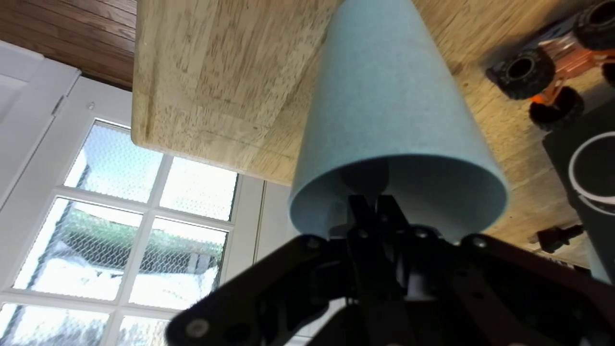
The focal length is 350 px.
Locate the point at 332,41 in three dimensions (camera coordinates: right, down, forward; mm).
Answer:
(12, -72, 189)

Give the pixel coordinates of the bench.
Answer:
(230, 72)

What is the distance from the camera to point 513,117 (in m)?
0.281

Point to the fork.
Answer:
(365,178)

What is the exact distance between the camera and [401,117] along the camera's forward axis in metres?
0.121

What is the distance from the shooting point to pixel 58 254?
3.881 feet

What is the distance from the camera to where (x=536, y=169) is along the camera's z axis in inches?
13.25

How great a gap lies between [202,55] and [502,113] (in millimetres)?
231

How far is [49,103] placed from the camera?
1391 millimetres

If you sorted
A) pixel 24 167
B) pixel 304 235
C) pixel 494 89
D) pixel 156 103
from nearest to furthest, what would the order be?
pixel 304 235
pixel 494 89
pixel 156 103
pixel 24 167

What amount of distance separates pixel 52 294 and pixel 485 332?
1390 millimetres

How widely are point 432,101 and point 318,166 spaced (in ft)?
0.156

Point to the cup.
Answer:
[384,105]

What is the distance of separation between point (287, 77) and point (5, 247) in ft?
4.359

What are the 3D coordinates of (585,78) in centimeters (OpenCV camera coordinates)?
(19.0, -6.7, 24.3)

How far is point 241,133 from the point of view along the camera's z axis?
312 millimetres

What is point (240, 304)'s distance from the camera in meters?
0.091

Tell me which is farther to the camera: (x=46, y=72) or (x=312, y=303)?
(x=46, y=72)

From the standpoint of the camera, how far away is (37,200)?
122.6 cm

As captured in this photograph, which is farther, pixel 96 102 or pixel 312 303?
pixel 96 102

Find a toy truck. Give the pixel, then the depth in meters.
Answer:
(571,58), 0.201 meters
